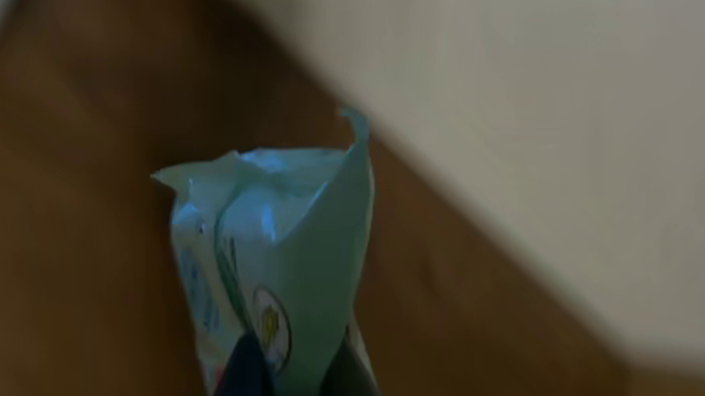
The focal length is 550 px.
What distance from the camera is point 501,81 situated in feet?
1.13

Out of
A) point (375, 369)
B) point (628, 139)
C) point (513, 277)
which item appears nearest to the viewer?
point (628, 139)

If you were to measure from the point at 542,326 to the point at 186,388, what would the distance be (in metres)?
0.38

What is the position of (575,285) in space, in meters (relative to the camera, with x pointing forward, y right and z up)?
(0.582, 0.220, -0.087)

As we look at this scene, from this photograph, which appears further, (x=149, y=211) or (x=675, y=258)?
(x=675, y=258)

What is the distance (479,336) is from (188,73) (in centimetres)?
34.2

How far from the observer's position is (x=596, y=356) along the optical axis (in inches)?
25.41

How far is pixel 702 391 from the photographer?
63.4 cm

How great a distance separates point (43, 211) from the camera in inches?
10.31

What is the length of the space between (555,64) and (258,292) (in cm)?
28.3

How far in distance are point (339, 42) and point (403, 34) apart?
0.04 metres

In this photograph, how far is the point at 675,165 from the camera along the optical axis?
1.211ft

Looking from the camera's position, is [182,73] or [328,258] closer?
[328,258]

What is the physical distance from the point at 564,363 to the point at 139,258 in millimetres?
470

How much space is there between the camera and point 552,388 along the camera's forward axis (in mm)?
582

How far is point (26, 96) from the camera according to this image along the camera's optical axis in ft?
0.85

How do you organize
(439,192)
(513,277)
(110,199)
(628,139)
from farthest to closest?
(513,277) → (439,192) → (628,139) → (110,199)

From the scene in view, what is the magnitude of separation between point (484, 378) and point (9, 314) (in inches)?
15.57

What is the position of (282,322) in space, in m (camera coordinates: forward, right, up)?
(0.078, -0.010, -0.018)

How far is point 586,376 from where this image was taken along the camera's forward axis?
2.055ft

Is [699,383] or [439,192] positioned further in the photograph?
[699,383]

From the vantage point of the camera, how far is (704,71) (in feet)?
0.96

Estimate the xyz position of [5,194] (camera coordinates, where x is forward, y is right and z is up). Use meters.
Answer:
(0.251, -0.171, 0.001)
